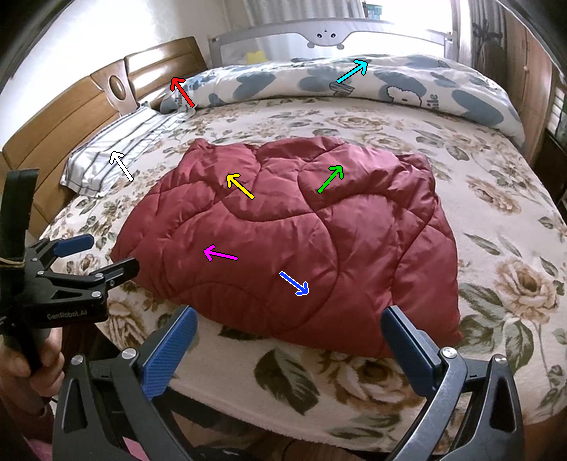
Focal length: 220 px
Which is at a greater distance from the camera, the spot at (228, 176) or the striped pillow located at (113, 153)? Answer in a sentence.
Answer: Between the striped pillow located at (113, 153) and the spot at (228, 176), the one that lies farther from the camera is the striped pillow located at (113, 153).
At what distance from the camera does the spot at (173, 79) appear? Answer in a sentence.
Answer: By my estimate, the spot at (173, 79) is 39.6 inches from the camera.
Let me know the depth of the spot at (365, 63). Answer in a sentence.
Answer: Relative to the camera, the spot at (365, 63) sits at a depth of 26.4 inches.
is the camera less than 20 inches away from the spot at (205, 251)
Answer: yes
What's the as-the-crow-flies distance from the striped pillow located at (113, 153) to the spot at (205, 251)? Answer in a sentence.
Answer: From the striped pillow located at (113, 153) to the spot at (205, 251) it is 35.2 inches.
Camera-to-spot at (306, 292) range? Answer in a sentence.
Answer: The z-distance from the camera to the spot at (306, 292) is 7.1 inches.
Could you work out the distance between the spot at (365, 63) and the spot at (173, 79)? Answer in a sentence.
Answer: The straight-line distance between the spot at (365, 63) and the spot at (173, 79) is 47.1 inches.
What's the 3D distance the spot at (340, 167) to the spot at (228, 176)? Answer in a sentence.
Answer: The spot at (340, 167) and the spot at (228, 176) are 5.8 inches apart.
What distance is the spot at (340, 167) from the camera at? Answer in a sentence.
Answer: Along the camera's viewing axis, the spot at (340, 167) is 9.9 inches out.
